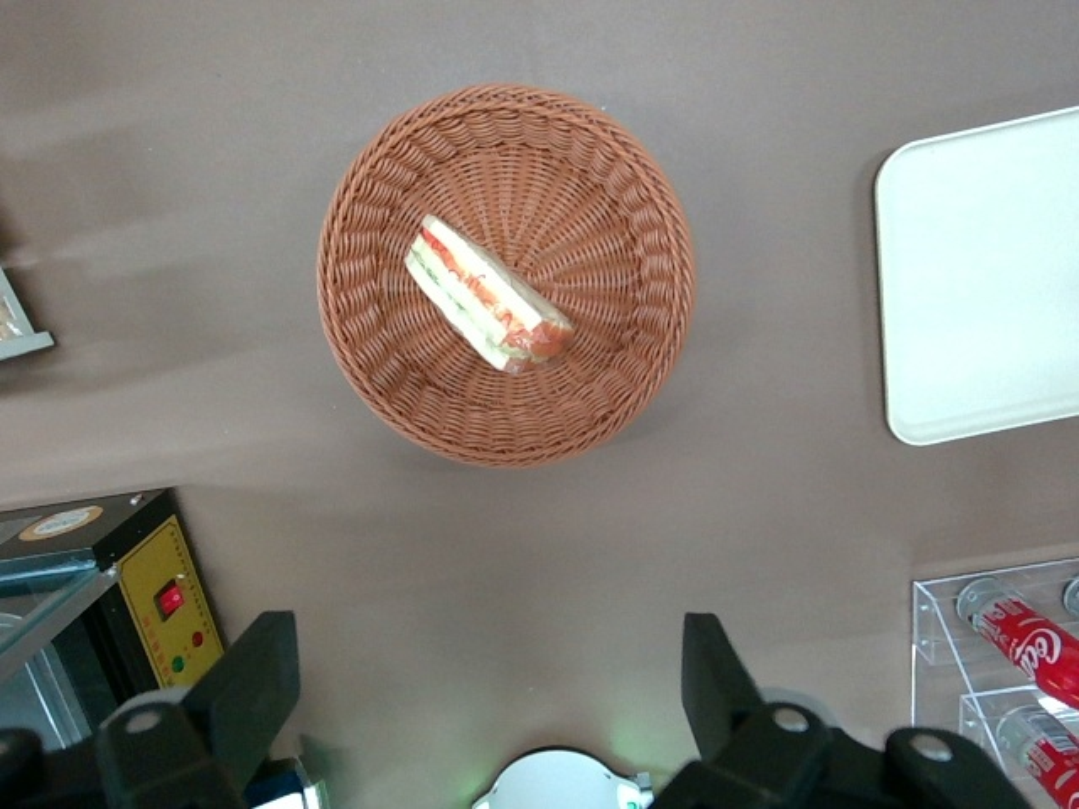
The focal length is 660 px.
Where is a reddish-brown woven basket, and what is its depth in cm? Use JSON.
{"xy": [363, 321], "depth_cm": 53.7}
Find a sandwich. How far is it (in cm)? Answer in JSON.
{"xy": [488, 300], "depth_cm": 46.0}
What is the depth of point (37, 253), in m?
0.55
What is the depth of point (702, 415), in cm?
59.5
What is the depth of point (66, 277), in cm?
55.2
